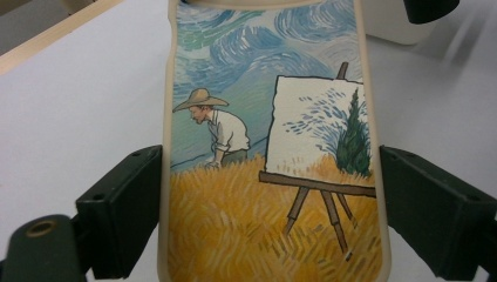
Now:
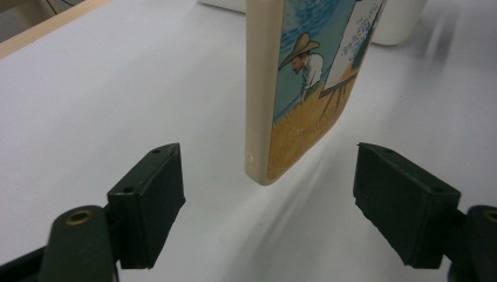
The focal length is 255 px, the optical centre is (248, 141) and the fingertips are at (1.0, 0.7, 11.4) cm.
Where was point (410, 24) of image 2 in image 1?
[429, 24]
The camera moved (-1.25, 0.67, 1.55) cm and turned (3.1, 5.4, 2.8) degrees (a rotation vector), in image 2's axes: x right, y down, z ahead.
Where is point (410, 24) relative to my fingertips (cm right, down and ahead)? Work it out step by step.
Match in image 1: (429, 24)
Lens distortion: small
With the camera's turn undone = (429, 24) rotated by (-3.1, -5.4, -2.8) degrees = (386, 39)
Parallax in x = 386 - 410 = -24 px
Pixels from centre = 386 - 248 = 138 px
Depth = (focal length * move right - pixels from centre * move ahead) / parallax = (255 * (-1.25) - 138 * 1.55) / (-24) = (-318.75 - 213.9) / (-24) = -532.65 / (-24) = 22.2 cm
Right of the camera: about 14.3 cm
Down from the camera: about -10.3 cm
From the fingertips = (right, down, depth) - fingertips = (14.3, -10.3, 22.2) - (1.0, 0.7, 11.4) = (13.3, -11.0, 10.8) cm
Between the fingers? no
